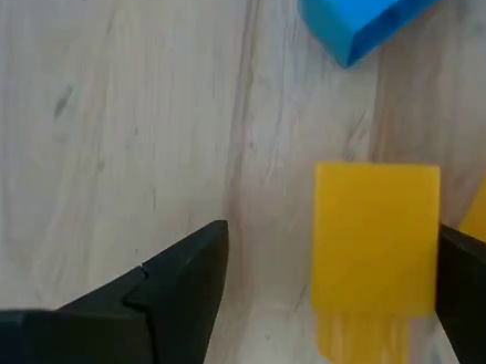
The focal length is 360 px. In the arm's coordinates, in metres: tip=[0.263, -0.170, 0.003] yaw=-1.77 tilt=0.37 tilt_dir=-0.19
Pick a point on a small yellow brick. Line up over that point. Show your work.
Small yellow brick: at (378, 241)
Where the gripper would land: (318, 231)
Offset right in the image ≈ 0.015 m
Offset up in the image ≈ -0.001 m
Image right, in the arm's axes = (cos(yaw), sin(yaw)) = (cos(-1.77), sin(-1.77)) = (-0.198, -0.980)
Image up, in the arm's axes = (-sin(yaw), cos(yaw)) = (0.980, -0.198)
Move = offset right * image right + offset up * image up = 0.015 * (-0.198, -0.980) + (-0.001) * (0.980, -0.198) = (-0.004, -0.015) m
Target = tip + move = (0.263, -0.170) + (-0.004, -0.015) = (0.259, -0.185) m
Distance to move = sqrt((-0.004)^2 + (-0.015)^2) = 0.016 m
Already lined up (within 0.02 m)? 0.016 < 0.02, so yes
